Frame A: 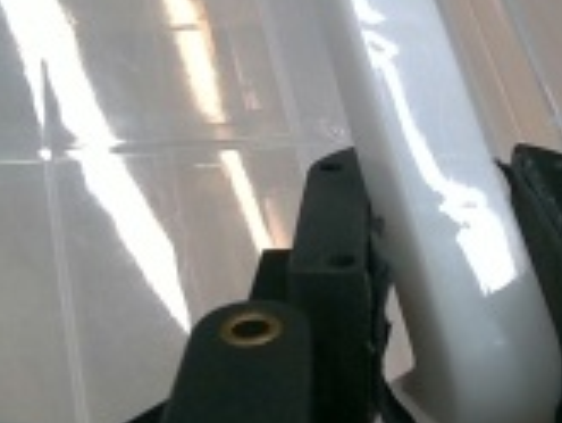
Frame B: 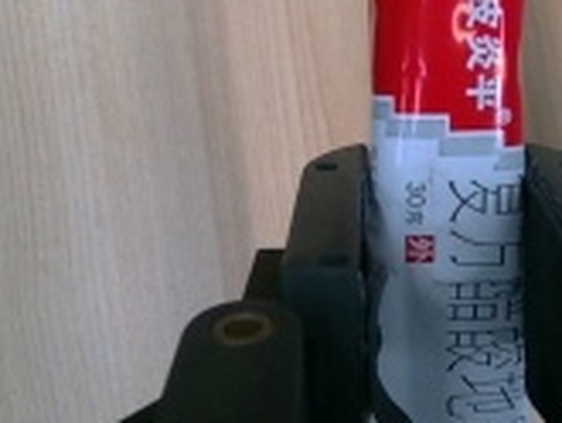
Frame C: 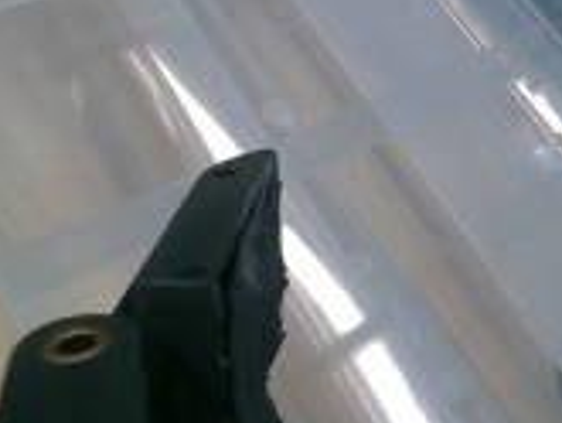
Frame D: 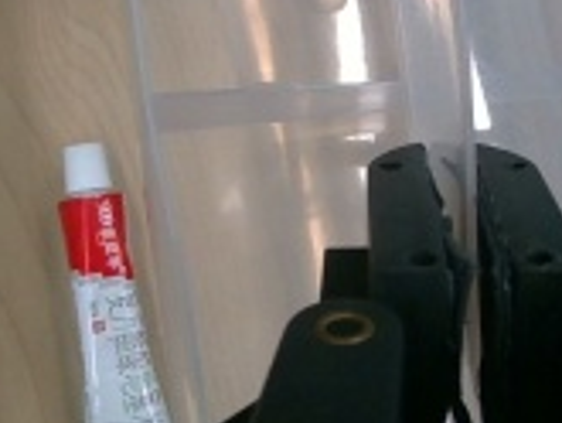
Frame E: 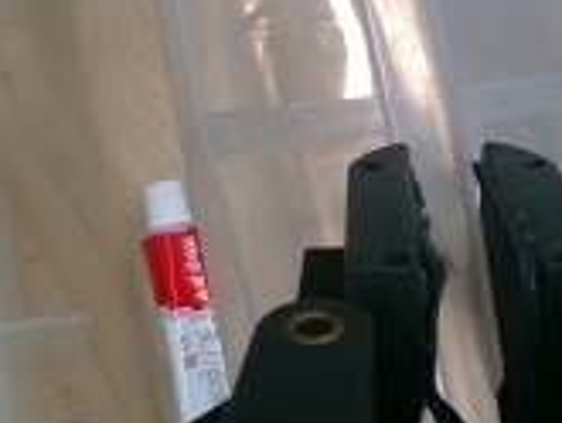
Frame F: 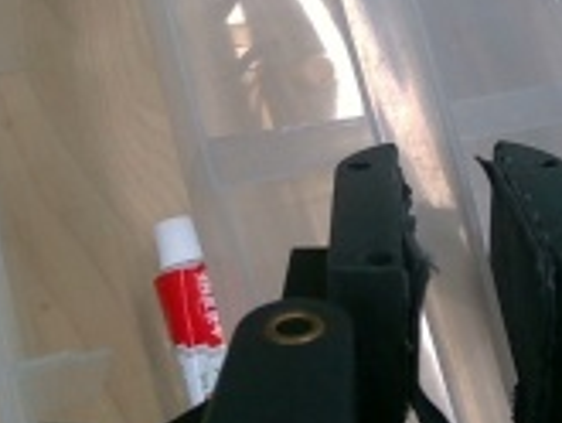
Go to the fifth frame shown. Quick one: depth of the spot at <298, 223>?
278 mm
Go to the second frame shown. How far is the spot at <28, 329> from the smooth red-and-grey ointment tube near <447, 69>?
160 mm
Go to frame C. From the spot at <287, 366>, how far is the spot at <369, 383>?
33 mm
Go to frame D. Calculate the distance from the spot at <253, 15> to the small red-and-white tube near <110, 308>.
128 mm
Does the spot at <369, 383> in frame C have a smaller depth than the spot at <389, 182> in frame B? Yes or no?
no
